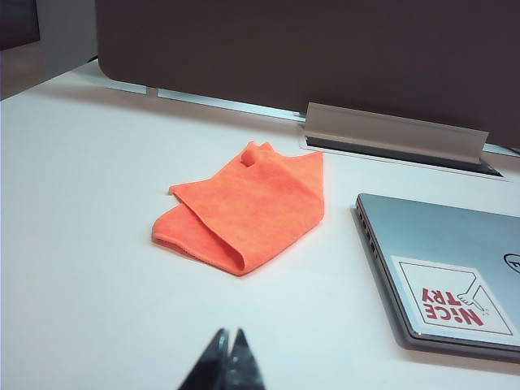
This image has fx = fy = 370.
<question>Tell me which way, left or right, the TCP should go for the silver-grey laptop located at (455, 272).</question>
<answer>right</answer>
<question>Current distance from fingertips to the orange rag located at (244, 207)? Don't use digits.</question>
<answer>thirteen inches</answer>
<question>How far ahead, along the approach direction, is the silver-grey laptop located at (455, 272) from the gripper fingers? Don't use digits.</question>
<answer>nine inches</answer>
